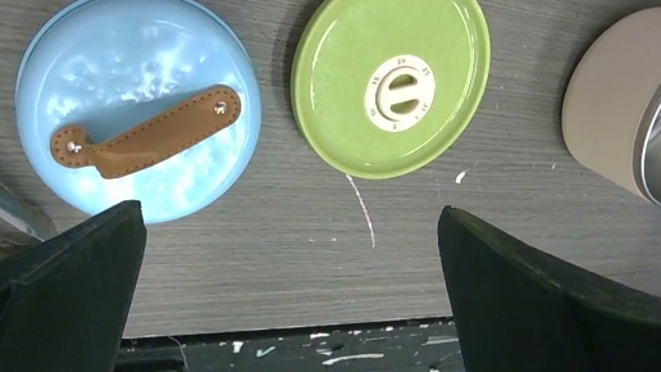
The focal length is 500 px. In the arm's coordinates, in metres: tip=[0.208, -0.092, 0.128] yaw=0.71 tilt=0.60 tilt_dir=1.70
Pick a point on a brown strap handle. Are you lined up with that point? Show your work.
Brown strap handle: at (201, 116)
Where the gripper would land if lowered vertically: (222, 122)
Offset right in the picture ~ -0.010 m
Offset up in the picture ~ 0.004 m
Picture right, in the arm's axes = (cos(yaw), sin(yaw)) = (cos(0.71), sin(0.71)) = (0.758, 0.652)
Picture up, in the arm's axes = (-sin(yaw), cos(yaw)) = (-0.652, 0.758)
Move = offset right * picture right + offset up * picture up = -0.010 * (0.758, 0.652) + 0.004 * (-0.652, 0.758) = (-0.010, -0.003) m
Goal = tip + move = (0.208, -0.092) + (-0.010, -0.003) = (0.198, -0.095) m
Length of the move = sqrt((-0.010)**2 + (-0.003)**2) = 0.010 m
Lined up (within 0.02 m)? 0.010 < 0.02, so yes
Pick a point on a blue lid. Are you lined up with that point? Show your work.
Blue lid: at (124, 54)
Where the gripper would land if lowered vertically: (222, 122)
Offset right in the picture ~ -0.039 m
Offset up in the picture ~ 0.032 m
Picture right, in the arm's axes = (cos(yaw), sin(yaw)) = (cos(0.71), sin(0.71)) = (0.758, 0.652)
Picture up, in the arm's axes = (-sin(yaw), cos(yaw)) = (-0.652, 0.758)
Move = offset right * picture right + offset up * picture up = -0.039 * (0.758, 0.652) + 0.032 * (-0.652, 0.758) = (-0.050, -0.001) m
Goal = tip + move = (0.208, -0.092) + (-0.050, -0.001) = (0.158, -0.093) m
Length of the move = sqrt((-0.050)**2 + (-0.001)**2) = 0.050 m
Lined up (within 0.02 m)? 0.050 >= 0.02, so no
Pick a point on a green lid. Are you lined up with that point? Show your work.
Green lid: at (392, 63)
Where the gripper would land if lowered vertically: (222, 122)
Offset right in the picture ~ 0.094 m
Offset up in the picture ~ 0.018 m
Picture right, in the arm's axes = (cos(yaw), sin(yaw)) = (cos(0.71), sin(0.71)) = (0.758, 0.652)
Picture up, in the arm's axes = (-sin(yaw), cos(yaw)) = (-0.652, 0.758)
Move = offset right * picture right + offset up * picture up = 0.094 * (0.758, 0.652) + 0.018 * (-0.652, 0.758) = (0.060, 0.075) m
Goal = tip + move = (0.208, -0.092) + (0.060, 0.075) = (0.268, -0.017) m
Length of the move = sqrt(0.060**2 + 0.075**2) = 0.096 m
Lined up (within 0.02 m)? 0.096 >= 0.02, so no
